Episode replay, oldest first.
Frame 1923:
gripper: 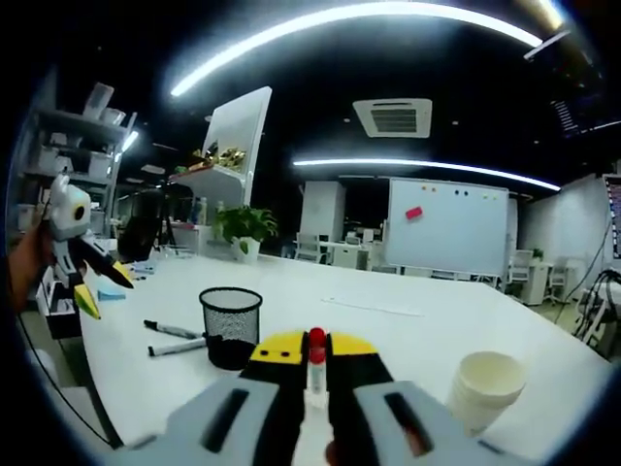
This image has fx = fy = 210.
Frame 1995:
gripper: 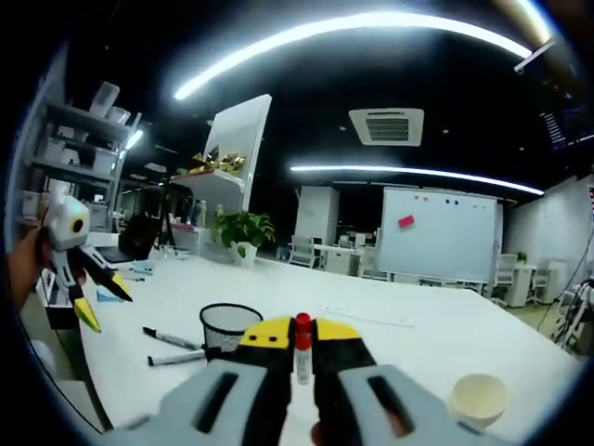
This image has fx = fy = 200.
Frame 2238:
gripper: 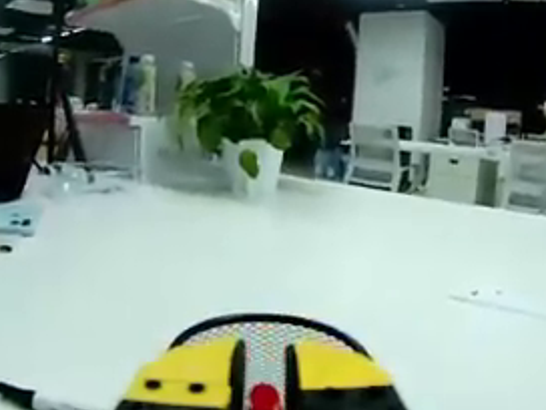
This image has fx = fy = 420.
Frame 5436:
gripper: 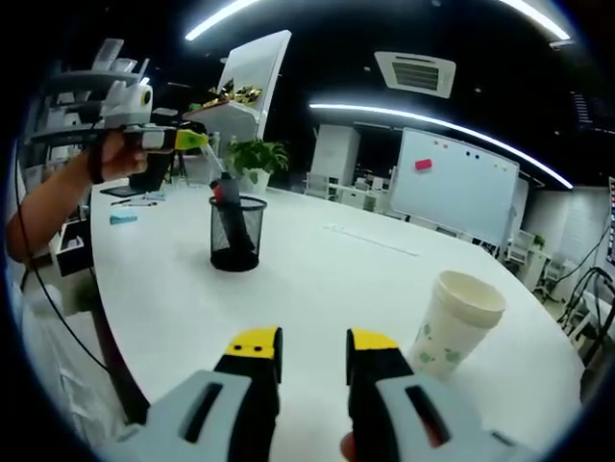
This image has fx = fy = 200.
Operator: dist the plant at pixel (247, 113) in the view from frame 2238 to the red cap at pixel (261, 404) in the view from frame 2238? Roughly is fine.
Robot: roughly 0.8 meters
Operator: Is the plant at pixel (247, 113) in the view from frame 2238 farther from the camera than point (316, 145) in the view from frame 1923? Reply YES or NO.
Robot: NO
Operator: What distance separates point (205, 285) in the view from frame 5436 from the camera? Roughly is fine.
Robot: roughly 0.2 meters
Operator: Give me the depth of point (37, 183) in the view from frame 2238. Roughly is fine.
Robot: roughly 0.9 meters
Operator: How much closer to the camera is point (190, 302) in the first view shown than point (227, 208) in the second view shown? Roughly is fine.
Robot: 1.0 meters
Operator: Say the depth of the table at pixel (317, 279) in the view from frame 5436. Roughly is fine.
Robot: roughly 0.3 meters
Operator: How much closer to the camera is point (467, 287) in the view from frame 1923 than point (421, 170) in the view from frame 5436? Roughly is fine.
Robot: 0.4 meters
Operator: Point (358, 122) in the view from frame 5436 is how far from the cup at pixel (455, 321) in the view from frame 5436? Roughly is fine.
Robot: roughly 6.0 meters
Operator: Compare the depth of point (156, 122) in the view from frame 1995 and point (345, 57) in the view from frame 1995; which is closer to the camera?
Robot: point (345, 57) in the view from frame 1995
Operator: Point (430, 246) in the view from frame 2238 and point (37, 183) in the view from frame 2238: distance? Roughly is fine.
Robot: roughly 0.9 meters
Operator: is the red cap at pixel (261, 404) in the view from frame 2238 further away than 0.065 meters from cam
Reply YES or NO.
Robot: YES
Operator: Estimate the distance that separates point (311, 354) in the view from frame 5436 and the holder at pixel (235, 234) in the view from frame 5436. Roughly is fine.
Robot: roughly 0.2 meters
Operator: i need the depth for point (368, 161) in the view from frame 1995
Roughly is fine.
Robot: roughly 3.9 meters
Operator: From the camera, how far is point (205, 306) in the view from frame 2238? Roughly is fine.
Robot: roughly 0.4 meters
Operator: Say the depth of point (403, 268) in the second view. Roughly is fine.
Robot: roughly 1.2 meters
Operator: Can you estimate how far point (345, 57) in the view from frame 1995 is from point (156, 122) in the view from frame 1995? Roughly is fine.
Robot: roughly 3.7 meters
